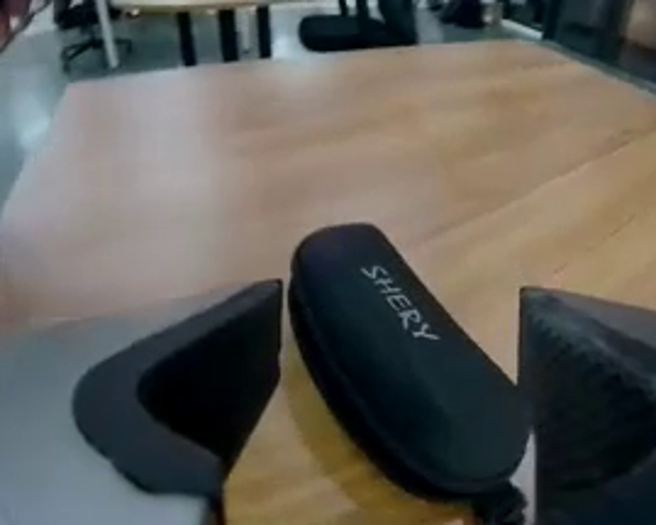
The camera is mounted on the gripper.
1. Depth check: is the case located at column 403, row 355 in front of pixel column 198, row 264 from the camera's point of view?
Yes.
